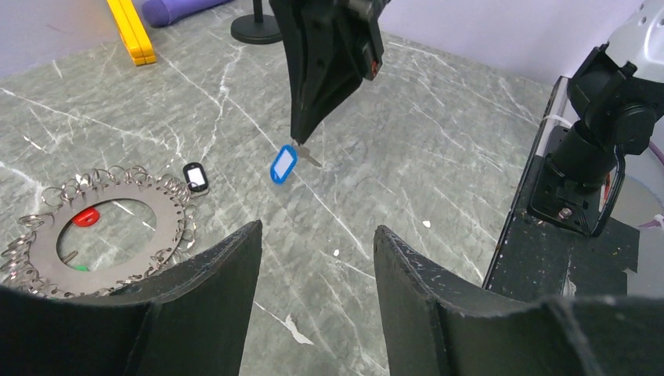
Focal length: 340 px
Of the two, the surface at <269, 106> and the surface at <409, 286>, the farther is the surface at <269, 106>.
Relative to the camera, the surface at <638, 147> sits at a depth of 343 mm.
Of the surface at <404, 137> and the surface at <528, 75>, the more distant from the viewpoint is the surface at <528, 75>.
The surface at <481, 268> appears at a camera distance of 333 mm.
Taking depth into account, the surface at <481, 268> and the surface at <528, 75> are 491 mm apart.
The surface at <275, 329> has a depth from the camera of 280 mm.
